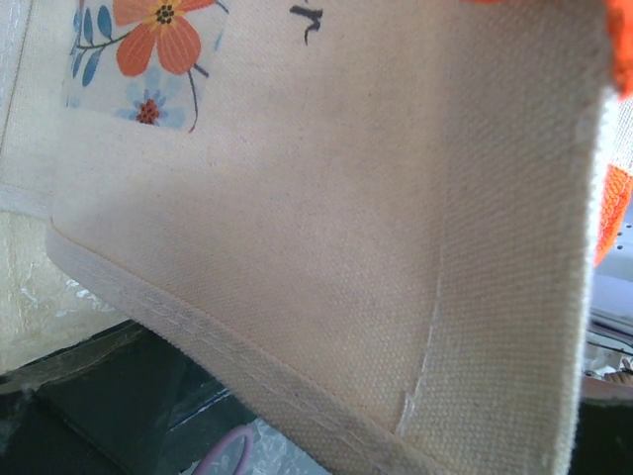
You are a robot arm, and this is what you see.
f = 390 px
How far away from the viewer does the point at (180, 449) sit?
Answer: 0.305 m
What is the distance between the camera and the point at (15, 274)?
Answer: 0.204 m
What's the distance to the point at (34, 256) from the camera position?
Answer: 0.208 m
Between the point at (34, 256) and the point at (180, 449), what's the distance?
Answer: 0.191 m
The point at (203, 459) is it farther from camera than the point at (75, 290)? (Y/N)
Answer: Y
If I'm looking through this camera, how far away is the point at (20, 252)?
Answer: 0.203 m
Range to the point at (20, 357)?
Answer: 0.217 m
